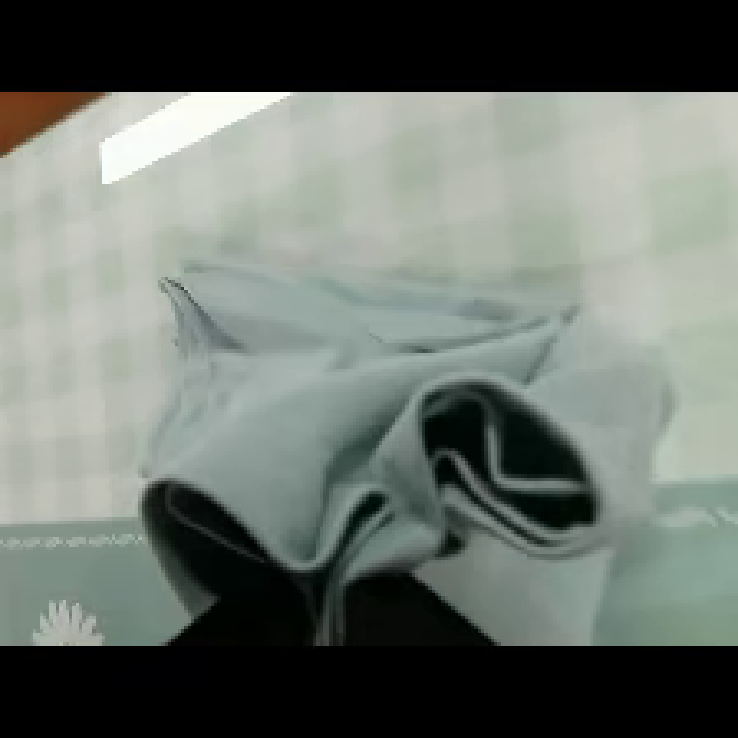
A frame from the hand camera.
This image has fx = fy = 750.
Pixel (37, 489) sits seventy-four centimetres from the camera.
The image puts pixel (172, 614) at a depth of sixty-three centimetres.
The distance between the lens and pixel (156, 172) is sixty-five centimetres.
